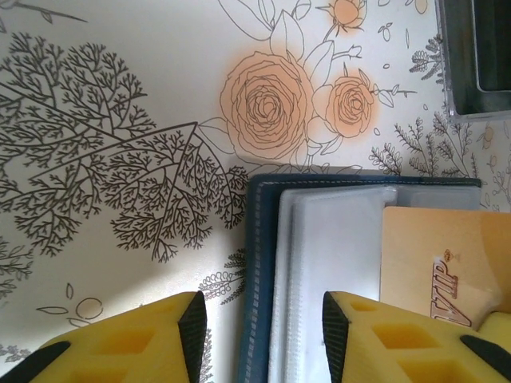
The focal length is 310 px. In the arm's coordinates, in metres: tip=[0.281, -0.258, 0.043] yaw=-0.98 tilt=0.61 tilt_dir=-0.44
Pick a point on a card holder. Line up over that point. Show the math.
Card holder: pixel (259, 263)
Going straight down, the gripper lands at: (225, 273)
Offset right in the picture ≈ 0.011 m
Offset up in the picture ≈ 0.004 m
Picture right, in the arm's axes = (cos(yaw), sin(yaw)) = (cos(-0.98), sin(-0.98)) = (0.557, -0.830)
Picture up, in the arm's axes = (-sin(yaw), cos(yaw)) = (0.830, 0.557)
Move = offset right × picture right + offset up × picture up = 0.011 × (0.557, -0.830) + 0.004 × (0.830, 0.557) = (0.009, -0.007) m
Goal = tip + move = (0.281, -0.258) + (0.009, -0.007) = (0.290, -0.265) m
Distance to move = √(0.009² + (-0.007)²) = 0.011 m
Lined up to begin with (within 0.02 m)? 0.011 < 0.02, so yes
